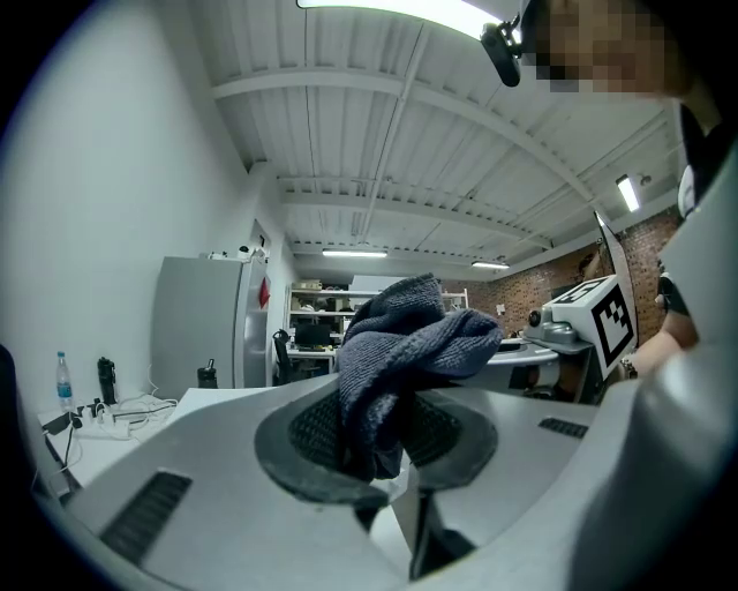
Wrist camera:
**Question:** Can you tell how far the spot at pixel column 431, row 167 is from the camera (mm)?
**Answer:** 1715mm

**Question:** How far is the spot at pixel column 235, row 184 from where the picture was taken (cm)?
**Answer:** 128.6cm

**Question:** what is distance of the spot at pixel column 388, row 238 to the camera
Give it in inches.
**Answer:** 135.5in

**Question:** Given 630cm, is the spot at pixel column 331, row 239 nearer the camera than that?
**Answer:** yep

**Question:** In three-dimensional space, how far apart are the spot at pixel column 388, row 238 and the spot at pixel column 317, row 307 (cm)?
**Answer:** 213.1cm

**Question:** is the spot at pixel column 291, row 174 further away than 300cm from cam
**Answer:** nope

